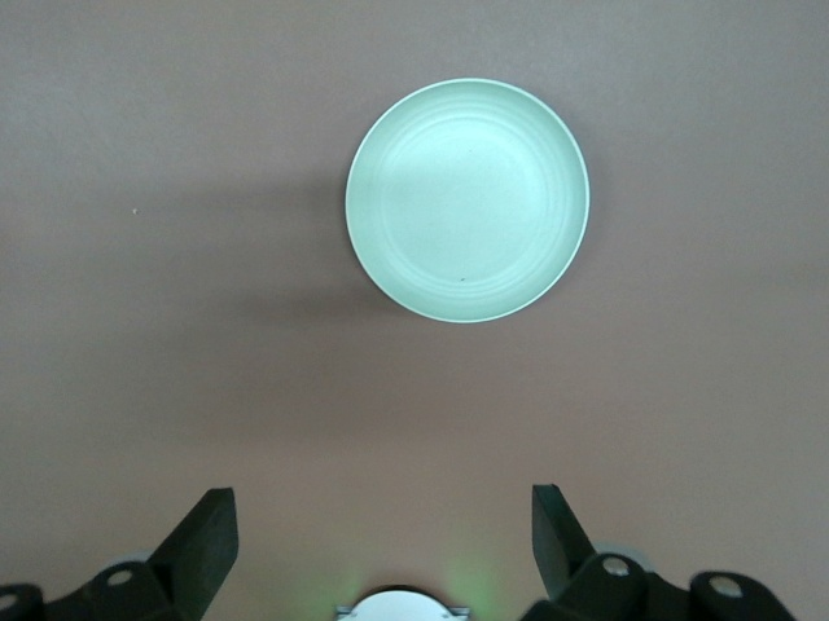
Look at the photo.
### Estimate the gripper-frame move that brings the fingertips to the pale green plate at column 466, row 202.
right: 6.1cm, up: 12.8cm, forward: 33.3cm

